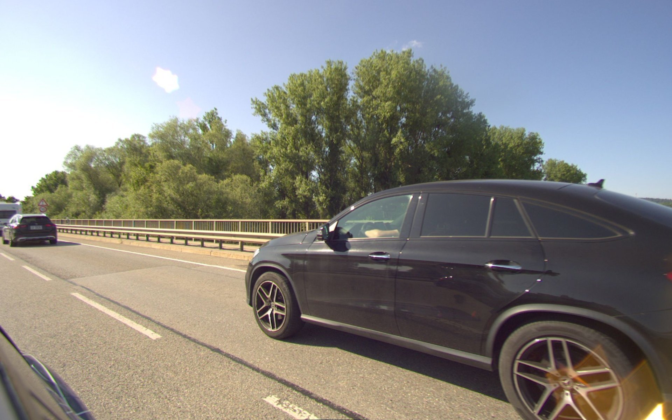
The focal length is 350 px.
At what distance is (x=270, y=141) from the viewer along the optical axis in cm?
6101

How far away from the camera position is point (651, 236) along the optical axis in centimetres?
201

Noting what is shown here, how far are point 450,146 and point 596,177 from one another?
176ft

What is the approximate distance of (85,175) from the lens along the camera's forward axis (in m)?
52.5

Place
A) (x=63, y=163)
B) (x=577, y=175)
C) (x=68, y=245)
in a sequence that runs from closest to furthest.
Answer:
1. (x=577, y=175)
2. (x=68, y=245)
3. (x=63, y=163)

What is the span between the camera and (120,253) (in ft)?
48.5

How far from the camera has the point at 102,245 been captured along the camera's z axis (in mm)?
19426

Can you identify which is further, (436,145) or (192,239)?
(436,145)

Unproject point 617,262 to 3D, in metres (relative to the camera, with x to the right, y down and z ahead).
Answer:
(1.55, 0.28, 1.89)

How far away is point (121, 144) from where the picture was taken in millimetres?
54470

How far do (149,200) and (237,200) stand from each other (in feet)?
21.4

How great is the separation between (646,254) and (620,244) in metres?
0.14

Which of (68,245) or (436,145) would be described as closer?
(68,245)

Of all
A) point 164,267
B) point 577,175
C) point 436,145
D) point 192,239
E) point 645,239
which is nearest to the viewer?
point 645,239

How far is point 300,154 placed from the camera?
194 feet

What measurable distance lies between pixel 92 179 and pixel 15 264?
49808mm

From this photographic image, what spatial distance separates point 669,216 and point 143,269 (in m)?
11.1

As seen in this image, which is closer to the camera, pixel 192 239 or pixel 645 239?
pixel 645 239

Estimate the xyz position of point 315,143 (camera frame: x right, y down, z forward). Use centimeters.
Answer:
(-261, -1064, 5856)

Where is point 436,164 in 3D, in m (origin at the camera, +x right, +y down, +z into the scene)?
(16.28, -6.65, 53.60)

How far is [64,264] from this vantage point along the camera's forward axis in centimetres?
1159

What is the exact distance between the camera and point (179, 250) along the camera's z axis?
1410 cm

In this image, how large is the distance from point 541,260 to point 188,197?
2671cm
